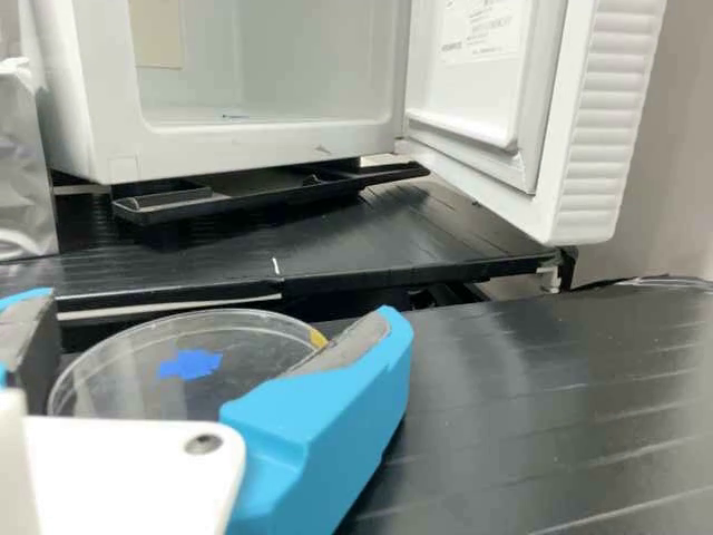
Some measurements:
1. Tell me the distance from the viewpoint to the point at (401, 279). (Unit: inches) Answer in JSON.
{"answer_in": 12.0}
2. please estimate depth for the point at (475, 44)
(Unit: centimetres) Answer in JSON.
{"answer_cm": 33.1}
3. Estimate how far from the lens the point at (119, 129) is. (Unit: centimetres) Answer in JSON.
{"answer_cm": 32.0}
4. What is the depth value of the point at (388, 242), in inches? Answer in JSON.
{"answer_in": 13.7}
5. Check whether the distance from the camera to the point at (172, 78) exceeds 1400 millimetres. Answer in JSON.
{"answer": false}
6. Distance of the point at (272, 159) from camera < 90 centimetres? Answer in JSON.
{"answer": true}
